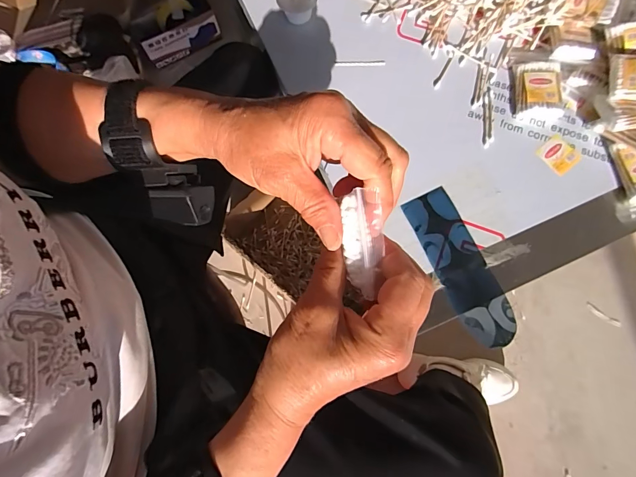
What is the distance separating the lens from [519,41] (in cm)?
49.4

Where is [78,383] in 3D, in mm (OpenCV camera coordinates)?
(-109, 66, 166)

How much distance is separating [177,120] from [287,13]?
35.1 centimetres

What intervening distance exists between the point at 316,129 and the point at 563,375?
0.92m

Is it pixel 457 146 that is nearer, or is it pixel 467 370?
pixel 457 146

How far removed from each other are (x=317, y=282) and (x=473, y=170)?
12.87 inches

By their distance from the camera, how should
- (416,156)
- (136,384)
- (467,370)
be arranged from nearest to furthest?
1. (136,384)
2. (416,156)
3. (467,370)

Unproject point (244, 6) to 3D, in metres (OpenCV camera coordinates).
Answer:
(-0.109, -0.344, 0.542)

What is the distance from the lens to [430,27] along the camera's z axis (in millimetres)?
503

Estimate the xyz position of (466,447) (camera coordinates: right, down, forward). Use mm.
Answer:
(156, 219, 382)

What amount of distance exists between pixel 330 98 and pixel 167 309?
21.7cm

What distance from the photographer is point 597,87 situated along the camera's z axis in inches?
18.16

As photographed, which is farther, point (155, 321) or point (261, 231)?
point (261, 231)

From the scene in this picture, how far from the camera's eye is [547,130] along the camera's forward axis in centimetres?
46.9

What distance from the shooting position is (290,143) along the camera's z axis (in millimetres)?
202

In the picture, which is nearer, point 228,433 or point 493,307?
point 228,433

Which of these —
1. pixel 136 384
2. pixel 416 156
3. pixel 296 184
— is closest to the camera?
pixel 296 184

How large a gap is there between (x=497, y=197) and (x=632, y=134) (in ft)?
0.55

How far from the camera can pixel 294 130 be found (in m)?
0.20

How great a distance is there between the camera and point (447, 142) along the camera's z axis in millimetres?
470

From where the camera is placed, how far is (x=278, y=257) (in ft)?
2.87

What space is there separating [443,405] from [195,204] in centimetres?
37.2

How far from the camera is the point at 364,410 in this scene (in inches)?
14.81
